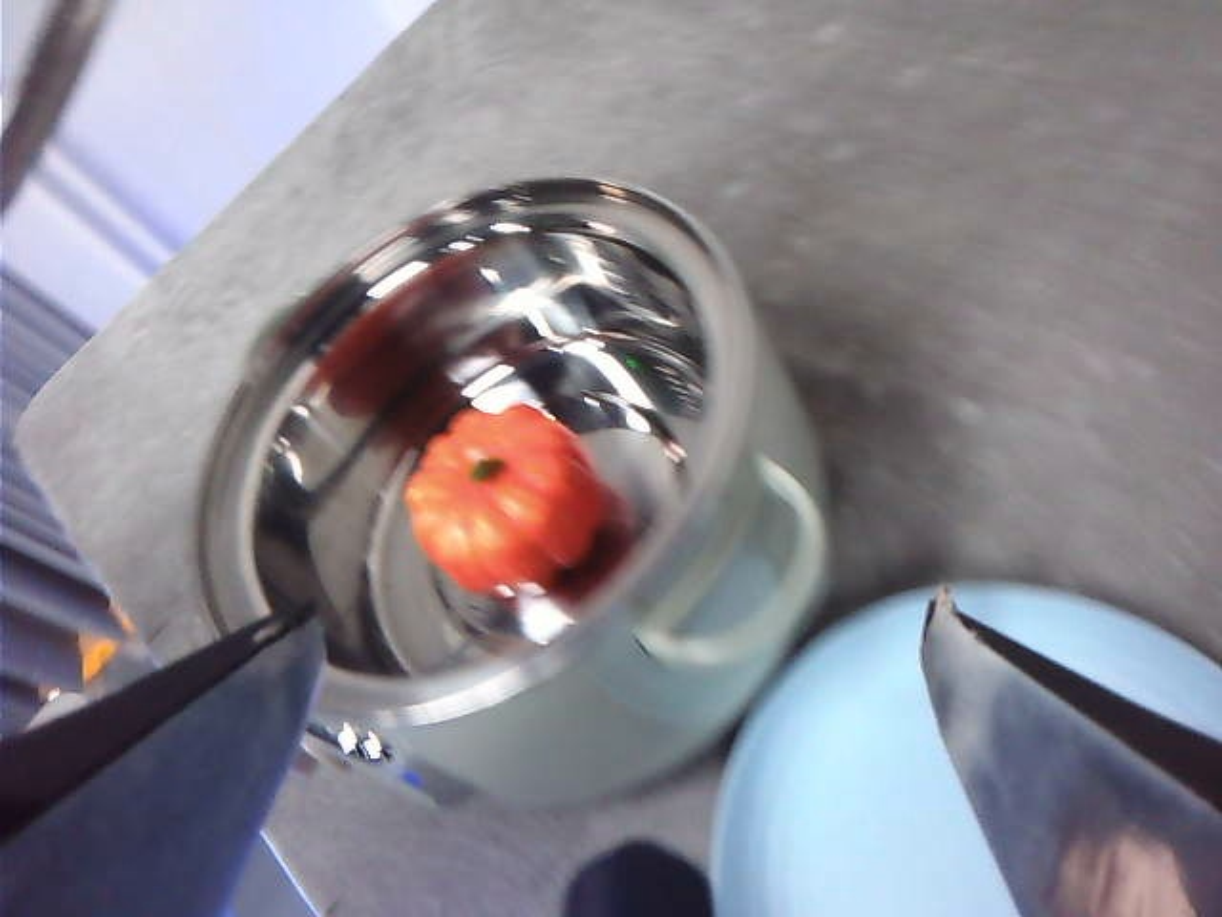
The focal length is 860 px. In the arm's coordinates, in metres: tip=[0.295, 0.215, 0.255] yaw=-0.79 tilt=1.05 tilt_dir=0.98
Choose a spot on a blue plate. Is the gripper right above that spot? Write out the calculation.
Blue plate: at (860, 803)
Where the gripper would land: (830, 904)
Offset right in the picture ≈ 0.015 m
Offset up in the picture ≈ 0.033 m
Picture right, in the arm's axes = (cos(yaw), sin(yaw)) = (cos(-0.79), sin(-0.79)) = (0.704, -0.710)
Picture up, in the arm's axes = (-sin(yaw), cos(yaw)) = (0.710, 0.704)
Move = offset right × picture right + offset up × picture up = 0.015 × (0.704, -0.710) + 0.033 × (0.710, 0.704) = (0.034, 0.013) m
Target = tip + move = (0.295, 0.215) + (0.034, 0.013) = (0.329, 0.228) m
Distance to move = √(0.034² + 0.013²) = 0.036 m
Lined up (within 0.02 m)? 0.036 ≥ 0.02, so no
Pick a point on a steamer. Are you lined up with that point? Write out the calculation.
Steamer: at (757, 554)
Where the gripper would land: (830, 904)
Offset right in the picture ≈ 0.002 m
Offset up in the picture ≈ 0.086 m
Picture right, in the arm's axes = (cos(yaw), sin(yaw)) = (cos(-0.79), sin(-0.79)) = (0.704, -0.710)
Picture up, in the arm's axes = (-sin(yaw), cos(yaw)) = (0.710, 0.704)
Move = offset right × picture right + offset up × picture up = 0.002 × (0.704, -0.710) + 0.086 × (0.710, 0.704) = (0.062, 0.059) m
Target = tip + move = (0.295, 0.215) + (0.062, 0.059) = (0.357, 0.274) m
Distance to move = √(0.062² + 0.059²) = 0.086 m
Lined up (within 0.02 m)? 0.086 ≥ 0.02, so no
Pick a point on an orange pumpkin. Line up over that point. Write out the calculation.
Orange pumpkin: at (499, 501)
Where the gripper would land: (830, 904)
Offset right in the picture ≈ -0.097 m
Offset up in the picture ≈ 0.129 m
Picture right, in the arm's axes = (cos(yaw), sin(yaw)) = (cos(-0.79), sin(-0.79)) = (0.704, -0.710)
Picture up, in the arm's axes = (-sin(yaw), cos(yaw)) = (0.710, 0.704)
Move = offset right × picture right + offset up × picture up = -0.097 × (0.704, -0.710) + 0.129 × (0.710, 0.704) = (0.023, 0.160) m
Target = tip + move = (0.295, 0.215) + (0.023, 0.160) = (0.318, 0.375) m
Distance to move = √(0.023² + 0.160²) = 0.162 m
Lined up before the move (within 0.02 m)? 0.162 ≥ 0.02, so no
